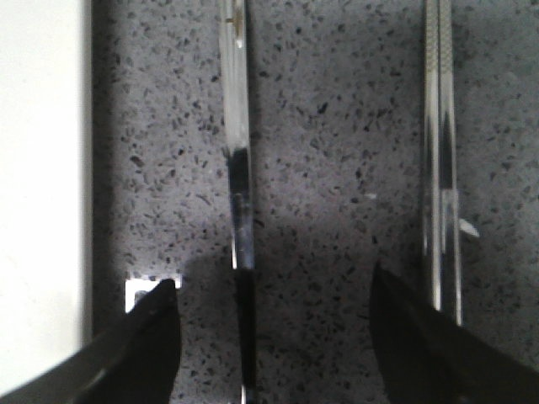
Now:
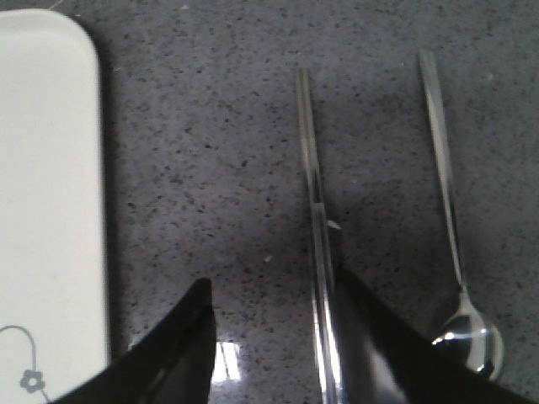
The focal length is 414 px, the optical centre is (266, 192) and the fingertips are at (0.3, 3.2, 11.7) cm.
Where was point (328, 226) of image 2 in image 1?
[460, 230]
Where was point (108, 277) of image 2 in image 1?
[91, 259]
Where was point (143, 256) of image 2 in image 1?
[151, 243]
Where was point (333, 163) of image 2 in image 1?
[479, 122]
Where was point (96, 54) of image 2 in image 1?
out of view
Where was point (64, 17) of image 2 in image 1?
out of view
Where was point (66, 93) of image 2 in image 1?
out of view
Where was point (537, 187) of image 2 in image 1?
out of view
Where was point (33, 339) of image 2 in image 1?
out of view
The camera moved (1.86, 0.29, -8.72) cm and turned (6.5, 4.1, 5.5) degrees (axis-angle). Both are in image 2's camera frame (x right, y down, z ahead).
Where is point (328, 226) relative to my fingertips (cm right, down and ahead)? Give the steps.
In image 1: (460, 230)
Lens distortion: small
Without the rotation = (460, 230) rotated by (-6.5, -4.1, -5.5) degrees = (432, 259)
Parallax in x = 432 - 328 = 104 px
Pixels from centre = 432 - 266 = 166 px
Depth = (focal length * move right - pixels from centre * move ahead) / parallax = (414 * 1.86 - 166 * (-8.72)) / 104 = (770.04 - (-1447.52)) / 104 = 2217.56 / 104 = 21.3 cm
Right of the camera = (x - centre x) * depth / focal length = (328 - 266) * 21.3 / 414 = 3.2 cm
Down from the camera = (y - centre y) * depth / focal length = (226 - 192) * 21.3 / 414 = 1.7 cm
Offset = (right, down, depth) - fingertips = (3.2, 1.7, 21.3) - (0.3, 3.2, 11.7) = (2.9, -1.5, 9.6) cm
Would the fingertips close on that exact spot? no
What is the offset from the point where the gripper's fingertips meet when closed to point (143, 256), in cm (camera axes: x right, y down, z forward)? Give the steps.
In image 1: (151, 243)
Lens distortion: small
Without the rotation = (151, 243) rotated by (-6.5, -4.1, -5.5) degrees = (123, 306)
Parallax in y = 306 - 256 = 50 px
Pixels from centre = 306 - 192 = 114 px
Depth = (focal length * move down - pixels from centre * move ahead) / parallax = (414 * 0.29 - 114 * (-8.72)) / 50 = (120.06 - (-994.08)) / 50 = 1114.14 / 50 = 22.3 cm
Right of the camera = (x - centre x) * depth / focal length = (143 - 266) * 22.3 / 414 = -6.6 cm
Down from the camera = (y - centre y) * depth / focal length = (256 - 192) * 22.3 / 414 = 3.4 cm
Offset = (right, down, depth) - fingertips = (-6.6, 3.4, 22.3) - (0.3, 3.2, 11.7) = (-6.9, 0.2, 10.6) cm
Would the fingertips close on that exact spot? no
